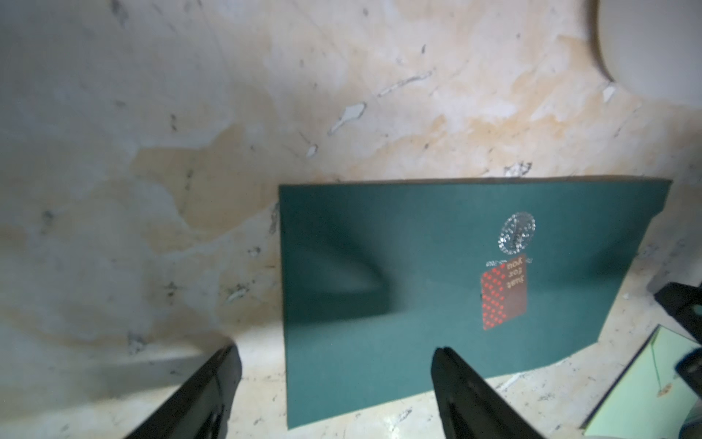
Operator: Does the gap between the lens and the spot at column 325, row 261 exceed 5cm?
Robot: Yes.
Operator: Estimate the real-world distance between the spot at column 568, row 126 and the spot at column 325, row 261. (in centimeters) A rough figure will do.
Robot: 12cm.
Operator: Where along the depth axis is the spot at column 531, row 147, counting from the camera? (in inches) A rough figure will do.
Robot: 4in.
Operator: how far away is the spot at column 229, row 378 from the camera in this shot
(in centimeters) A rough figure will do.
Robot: 9cm.
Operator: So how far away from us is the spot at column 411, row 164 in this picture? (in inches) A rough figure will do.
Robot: 4in.
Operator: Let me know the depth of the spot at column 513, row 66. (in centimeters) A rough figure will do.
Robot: 9cm.
